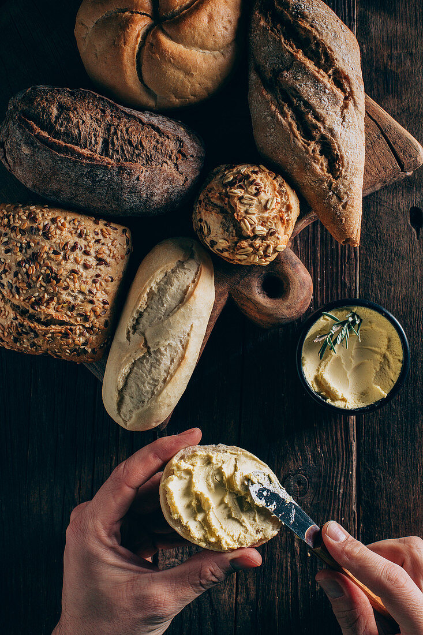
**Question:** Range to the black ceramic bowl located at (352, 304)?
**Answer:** 46.6 cm

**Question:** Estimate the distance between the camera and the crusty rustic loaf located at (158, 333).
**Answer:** 43.0 cm

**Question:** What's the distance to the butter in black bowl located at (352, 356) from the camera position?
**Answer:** 48.0 cm

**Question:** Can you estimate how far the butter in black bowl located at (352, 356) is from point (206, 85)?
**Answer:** 24.2 cm

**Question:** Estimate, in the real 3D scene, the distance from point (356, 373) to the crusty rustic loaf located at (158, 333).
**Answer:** 17.1 cm

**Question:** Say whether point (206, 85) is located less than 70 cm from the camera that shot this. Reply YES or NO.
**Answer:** YES

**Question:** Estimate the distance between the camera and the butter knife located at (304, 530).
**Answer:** 40.8 cm

